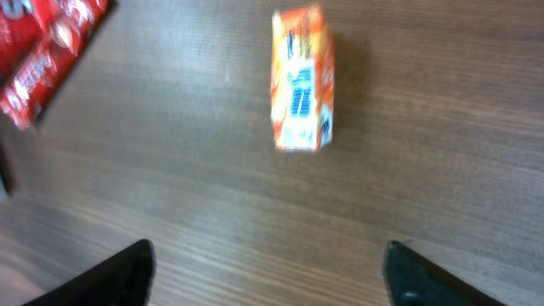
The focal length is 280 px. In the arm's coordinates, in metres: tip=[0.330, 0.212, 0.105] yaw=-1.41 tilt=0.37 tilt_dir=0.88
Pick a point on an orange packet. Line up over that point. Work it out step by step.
Orange packet: pixel (303, 51)
Where the gripper would land: (308, 176)
Gap right in the picture: about 0.002 m
Gap up in the picture: about 0.078 m
Picture right, in the arm's axes = (cos(yaw), sin(yaw)) = (cos(-1.41), sin(-1.41)) = (0.160, -0.987)
Picture up, in the arm's axes = (-sin(yaw), cos(yaw)) = (0.987, 0.160)
Move = gap right * picture right + gap up * picture up = 0.002 * (0.160, -0.987) + 0.078 * (0.987, 0.160) = (0.077, 0.011) m
Target = tip + move = (0.330, 0.212) + (0.077, 0.011) = (0.407, 0.223) m
Distance to move = sqrt(0.077^2 + 0.011^2) = 0.078 m
Lined up before moving (within 0.02 m)? 0.078 >= 0.02, so no
